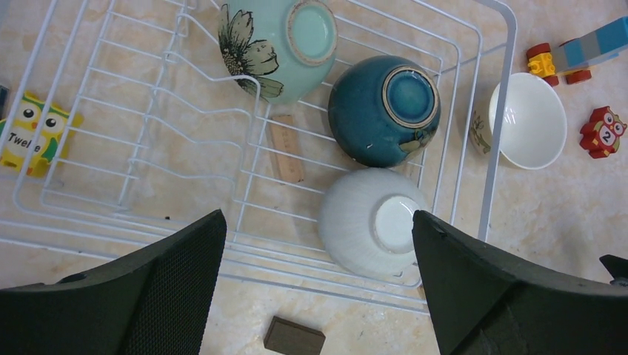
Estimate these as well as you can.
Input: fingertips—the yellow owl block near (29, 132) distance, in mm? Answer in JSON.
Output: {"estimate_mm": 301}
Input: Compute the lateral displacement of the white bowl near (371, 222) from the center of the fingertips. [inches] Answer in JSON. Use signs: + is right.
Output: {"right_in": 1.8}
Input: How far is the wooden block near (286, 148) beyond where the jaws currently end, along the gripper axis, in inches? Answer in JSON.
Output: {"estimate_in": 6.6}
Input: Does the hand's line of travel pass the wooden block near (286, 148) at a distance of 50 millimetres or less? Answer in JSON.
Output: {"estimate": false}
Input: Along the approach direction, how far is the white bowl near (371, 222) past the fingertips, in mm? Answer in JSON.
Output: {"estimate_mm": 73}
